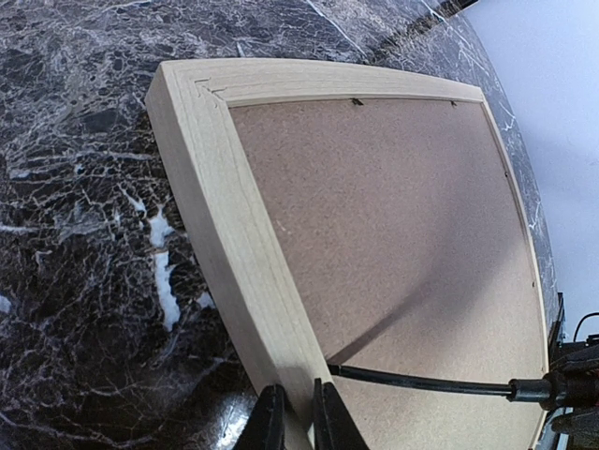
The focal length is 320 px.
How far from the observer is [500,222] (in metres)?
0.25

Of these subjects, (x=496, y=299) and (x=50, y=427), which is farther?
(x=496, y=299)

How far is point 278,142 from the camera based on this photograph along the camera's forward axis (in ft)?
0.38

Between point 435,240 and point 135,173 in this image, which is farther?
point 435,240

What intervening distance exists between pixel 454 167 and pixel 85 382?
0.24 m

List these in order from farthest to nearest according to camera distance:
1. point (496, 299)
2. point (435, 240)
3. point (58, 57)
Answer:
point (496, 299)
point (435, 240)
point (58, 57)

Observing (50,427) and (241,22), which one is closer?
(50,427)

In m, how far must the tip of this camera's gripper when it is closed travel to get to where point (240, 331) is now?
0.03

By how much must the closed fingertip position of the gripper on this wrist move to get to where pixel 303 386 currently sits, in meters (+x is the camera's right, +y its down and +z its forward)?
(0.001, -0.004, 0.000)

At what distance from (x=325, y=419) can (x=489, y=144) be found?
0.32 metres

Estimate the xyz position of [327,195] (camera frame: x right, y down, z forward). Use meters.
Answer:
(0.014, -0.012, 0.124)

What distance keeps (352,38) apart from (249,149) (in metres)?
0.15

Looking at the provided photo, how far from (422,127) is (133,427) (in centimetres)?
21.4

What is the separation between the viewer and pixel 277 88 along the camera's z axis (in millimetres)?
114

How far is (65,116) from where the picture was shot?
0.09m

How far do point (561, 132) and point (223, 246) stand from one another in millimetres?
721

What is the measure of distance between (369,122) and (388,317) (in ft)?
0.31

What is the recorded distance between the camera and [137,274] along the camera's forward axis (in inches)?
3.73

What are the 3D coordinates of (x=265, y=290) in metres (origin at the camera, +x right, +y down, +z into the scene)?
(-0.008, 0.019, 0.092)

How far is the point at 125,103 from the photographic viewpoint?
0.10 m

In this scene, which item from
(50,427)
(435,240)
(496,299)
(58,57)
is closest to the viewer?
(50,427)

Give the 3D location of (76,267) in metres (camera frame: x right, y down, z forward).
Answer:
(-0.066, 0.013, 0.084)

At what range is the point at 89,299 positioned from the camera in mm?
84

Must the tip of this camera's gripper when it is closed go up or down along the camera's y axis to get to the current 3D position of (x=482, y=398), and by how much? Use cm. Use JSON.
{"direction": "down", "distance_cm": 6.9}

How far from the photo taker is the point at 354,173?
0.14 m

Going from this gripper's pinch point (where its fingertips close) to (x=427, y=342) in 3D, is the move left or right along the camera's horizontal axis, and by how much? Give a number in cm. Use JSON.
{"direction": "right", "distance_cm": 6.7}

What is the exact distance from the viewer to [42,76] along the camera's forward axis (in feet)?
0.27
